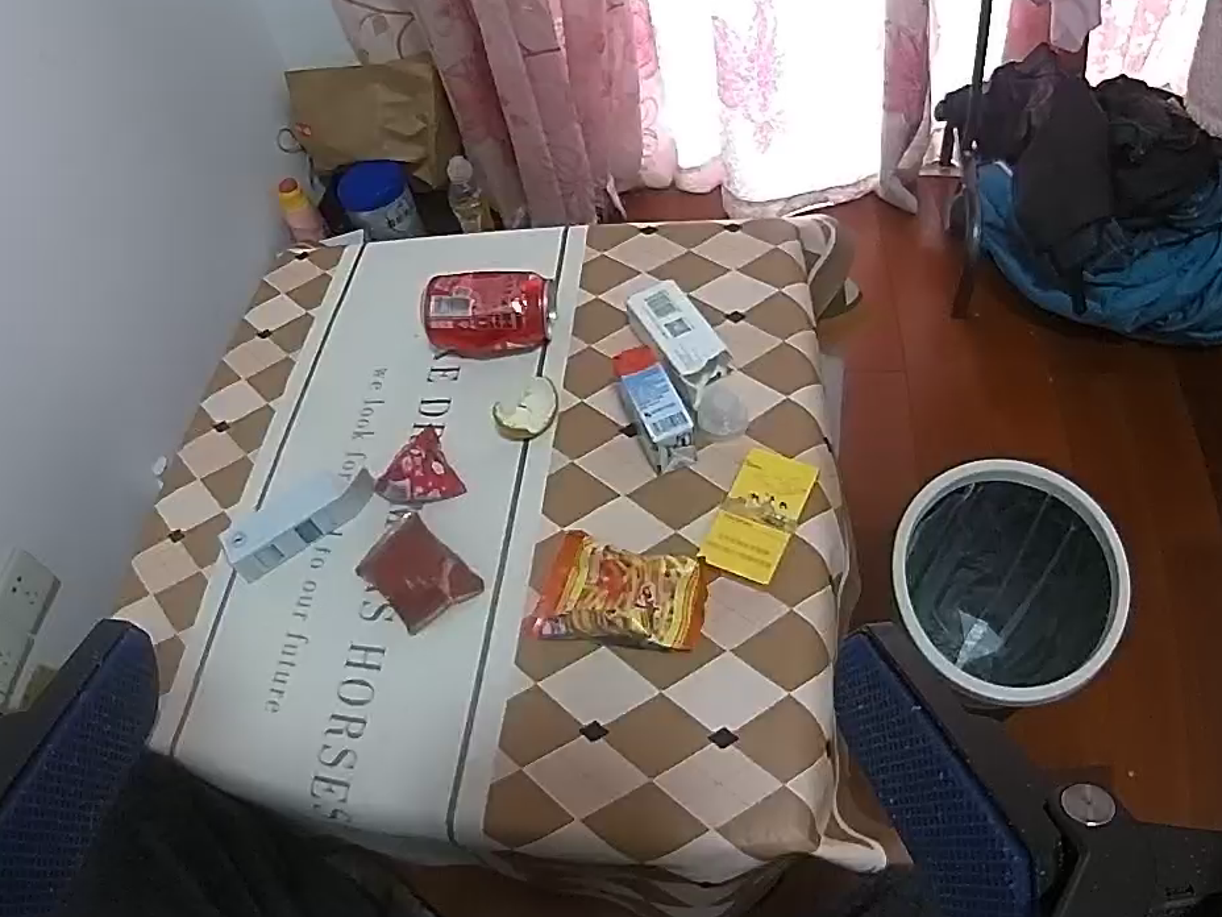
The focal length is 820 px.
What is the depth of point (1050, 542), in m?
0.672
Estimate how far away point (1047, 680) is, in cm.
62.1
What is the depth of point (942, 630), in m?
0.816
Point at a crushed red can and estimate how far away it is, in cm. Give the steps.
Location: (485, 315)
Edges: (422, 314), (551, 314)
Size in the image = 551 − 422 = 129 px
Physical size ≈ 10.7 cm
Distance = focal length × physical size ÷ size in the image = 820 × 10.7 ÷ 129 = 68.0 cm
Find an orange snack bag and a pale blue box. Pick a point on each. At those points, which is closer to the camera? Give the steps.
Orange snack bag: pixel (616, 589), depth ≈ 52.0 cm
Pale blue box: pixel (291, 530), depth ≈ 59.6 cm
Comparison: 52.0 < 59.6
Closer to the camera: orange snack bag
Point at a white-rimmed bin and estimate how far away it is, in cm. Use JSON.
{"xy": [1011, 585], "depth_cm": 74.5}
